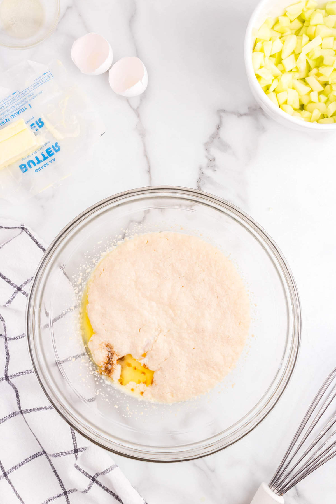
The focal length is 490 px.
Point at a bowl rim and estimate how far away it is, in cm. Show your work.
Position in the image: (261, 409)
Endpoints: (138, 189), (205, 455)
Size in pixels = sqrt((205 - 138)^2 + (455 - 189)^2) = 274 px
Real size ≈ 26.6 cm
Distance from the camera = focal length * real size / size in pixels = 490 * 26.6 / 274 = 47.6 cm
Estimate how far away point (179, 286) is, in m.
0.480
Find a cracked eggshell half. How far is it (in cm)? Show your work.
Position in the image: (92, 54)
Endpoints: (77, 39), (107, 69)
Size in pixels = sqrt((107 - 77)^2 + (69 - 39)^2) = 42 px
Real size ≈ 4.4 cm
Distance from the camera = focal length * real size / size in pixels = 490 * 4.4 / 42 = 51.3 cm
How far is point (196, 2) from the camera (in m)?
0.507
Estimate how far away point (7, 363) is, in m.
0.500
